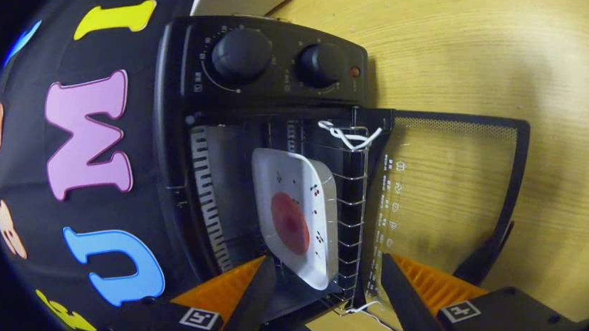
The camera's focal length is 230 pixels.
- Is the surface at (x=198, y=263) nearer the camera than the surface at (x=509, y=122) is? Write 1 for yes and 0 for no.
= 0
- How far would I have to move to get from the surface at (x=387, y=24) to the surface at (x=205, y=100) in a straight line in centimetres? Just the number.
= 19.2
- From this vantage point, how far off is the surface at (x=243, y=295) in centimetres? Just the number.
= 9.9
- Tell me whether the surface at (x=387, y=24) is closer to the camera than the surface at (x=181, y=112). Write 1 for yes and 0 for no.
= 0
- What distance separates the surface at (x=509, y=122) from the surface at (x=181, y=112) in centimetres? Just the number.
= 20.0
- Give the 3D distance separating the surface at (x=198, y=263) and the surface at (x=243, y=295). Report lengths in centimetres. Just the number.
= 6.4
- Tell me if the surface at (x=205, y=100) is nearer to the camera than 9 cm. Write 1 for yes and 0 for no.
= 0
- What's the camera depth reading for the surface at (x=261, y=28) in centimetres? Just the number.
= 12.9
